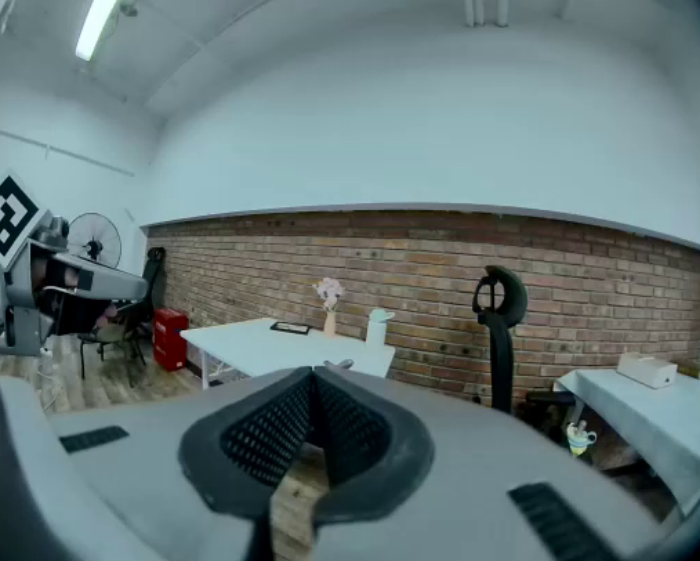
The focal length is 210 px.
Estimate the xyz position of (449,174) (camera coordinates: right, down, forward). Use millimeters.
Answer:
(445, -445, 815)

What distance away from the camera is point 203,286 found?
4.893 ft

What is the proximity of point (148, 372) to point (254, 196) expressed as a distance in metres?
1.742

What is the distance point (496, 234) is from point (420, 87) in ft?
2.792

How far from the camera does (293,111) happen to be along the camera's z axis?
109.4 cm

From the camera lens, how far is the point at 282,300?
1221 mm

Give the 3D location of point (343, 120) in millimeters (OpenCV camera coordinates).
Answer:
(-13, -887, 977)

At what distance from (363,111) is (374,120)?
106 mm

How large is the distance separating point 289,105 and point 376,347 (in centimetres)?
159.4

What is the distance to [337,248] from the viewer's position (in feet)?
3.679

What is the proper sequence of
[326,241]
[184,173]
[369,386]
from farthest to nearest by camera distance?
1. [184,173]
2. [326,241]
3. [369,386]

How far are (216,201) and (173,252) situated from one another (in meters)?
1.002

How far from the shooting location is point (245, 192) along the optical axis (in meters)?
1.189

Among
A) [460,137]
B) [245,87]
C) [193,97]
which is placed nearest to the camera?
[460,137]

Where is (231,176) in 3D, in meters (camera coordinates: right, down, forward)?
(-0.854, -0.757, 1.251)

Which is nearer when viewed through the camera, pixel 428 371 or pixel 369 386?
pixel 369 386

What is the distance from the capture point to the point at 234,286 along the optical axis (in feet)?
4.474

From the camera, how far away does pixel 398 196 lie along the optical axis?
2.910 ft

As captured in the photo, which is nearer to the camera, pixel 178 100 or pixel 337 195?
pixel 337 195

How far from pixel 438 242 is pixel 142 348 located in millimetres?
2758

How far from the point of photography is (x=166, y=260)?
1764mm

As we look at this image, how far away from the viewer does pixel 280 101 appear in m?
1.137

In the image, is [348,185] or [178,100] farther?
[178,100]
